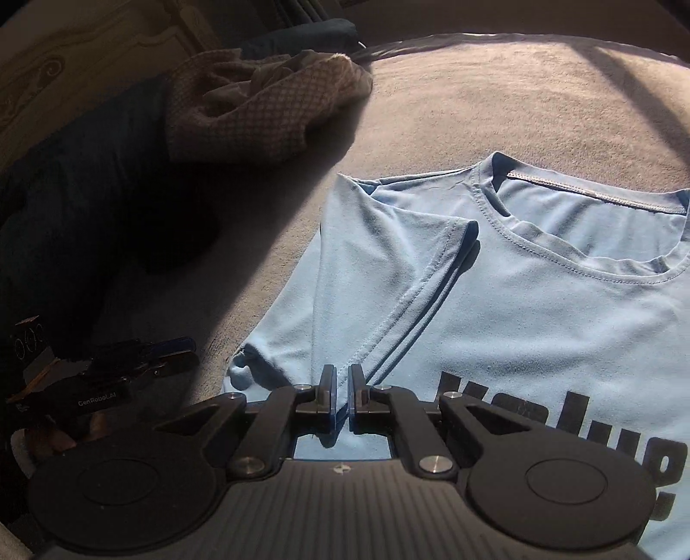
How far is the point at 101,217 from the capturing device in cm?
45.7

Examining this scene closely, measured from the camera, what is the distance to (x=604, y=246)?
0.18 meters

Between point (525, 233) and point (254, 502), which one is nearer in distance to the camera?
point (254, 502)

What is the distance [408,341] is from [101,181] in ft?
1.98

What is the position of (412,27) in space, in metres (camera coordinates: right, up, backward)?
(0.294, 1.147, -0.993)

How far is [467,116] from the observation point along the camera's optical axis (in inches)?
13.13

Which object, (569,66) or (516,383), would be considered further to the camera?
(569,66)

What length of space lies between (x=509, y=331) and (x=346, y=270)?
0.454 ft

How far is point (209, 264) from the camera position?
15.15 inches

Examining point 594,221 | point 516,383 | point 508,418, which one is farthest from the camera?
point 594,221

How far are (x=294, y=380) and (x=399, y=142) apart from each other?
0.30m

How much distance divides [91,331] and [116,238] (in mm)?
186

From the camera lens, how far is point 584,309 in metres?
0.16

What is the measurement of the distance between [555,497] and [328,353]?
0.19 m

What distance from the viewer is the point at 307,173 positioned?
40.4 centimetres

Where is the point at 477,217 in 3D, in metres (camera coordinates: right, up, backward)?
(0.107, 0.064, -0.238)

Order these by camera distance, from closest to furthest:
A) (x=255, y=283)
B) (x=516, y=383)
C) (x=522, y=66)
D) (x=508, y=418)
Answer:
(x=508, y=418) → (x=516, y=383) → (x=255, y=283) → (x=522, y=66)

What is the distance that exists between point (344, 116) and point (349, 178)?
233 mm

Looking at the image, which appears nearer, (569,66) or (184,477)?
(184,477)

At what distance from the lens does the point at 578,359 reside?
0.15 m

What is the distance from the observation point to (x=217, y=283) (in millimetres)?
352

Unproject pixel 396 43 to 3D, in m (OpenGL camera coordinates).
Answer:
(0.141, 0.671, -0.652)

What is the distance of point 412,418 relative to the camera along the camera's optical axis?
7.7 cm
